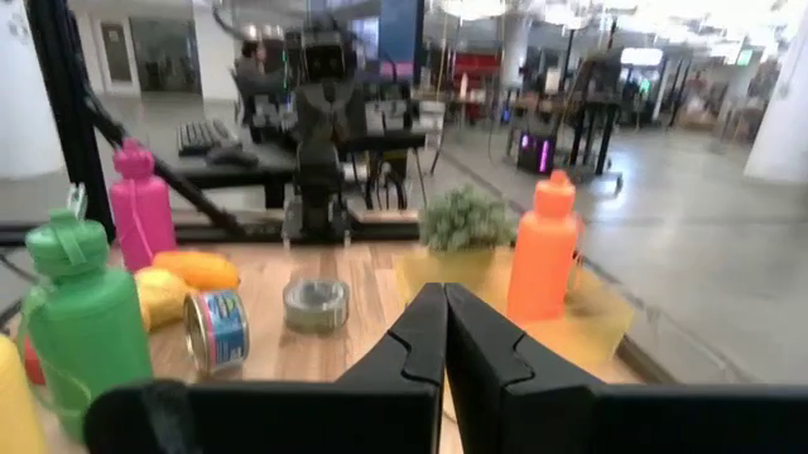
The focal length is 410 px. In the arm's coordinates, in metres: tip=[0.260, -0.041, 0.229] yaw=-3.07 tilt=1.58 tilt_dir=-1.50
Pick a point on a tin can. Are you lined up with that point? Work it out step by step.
Tin can: pixel (217, 329)
Spot straight below the gripper: below the picture
Offset right in the picture: about -0.180 m
Offset up in the picture: about 0.242 m
Picture right, in the arm's axes = (cos(yaw), sin(yaw)) = (cos(-3.07), sin(-3.07)) = (-0.997, -0.072)
Picture up, in the arm's axes = (-sin(yaw), cos(yaw)) = (0.072, -0.997)
Move = offset right * picture right + offset up * picture up = -0.180 * (-0.997, -0.072) + 0.242 * (0.072, -0.997) = (0.197, -0.228) m
Goal = tip + move = (0.260, -0.041) + (0.197, -0.228) = (0.457, -0.269) m
Length of the move = sqrt(0.197^2 + (-0.228)^2) = 0.301 m
Lined up (within 0.02 m)? 0.301 >= 0.02, so no
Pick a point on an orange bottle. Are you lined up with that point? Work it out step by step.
Orange bottle: pixel (548, 225)
Spot straight below the gripper: below the picture
Offset right in the picture: about 0.174 m
Offset up in the picture: about 0.380 m
Picture right, in the arm's axes = (cos(yaw), sin(yaw)) = (cos(-3.07), sin(-3.07)) = (-0.997, -0.072)
Picture up, in the arm's axes = (-sin(yaw), cos(yaw)) = (0.072, -0.997)
Move = offset right * picture right + offset up * picture up = 0.174 * (-0.997, -0.072) + 0.380 * (0.072, -0.997) = (-0.146, -0.391) m
Goal = tip + move = (0.260, -0.041) + (-0.146, -0.391) = (0.114, -0.432) m
Length of the move = sqrt((-0.146)^2 + (-0.391)^2) = 0.417 m
Lined up (within 0.02 m)? 0.417 >= 0.02, so no
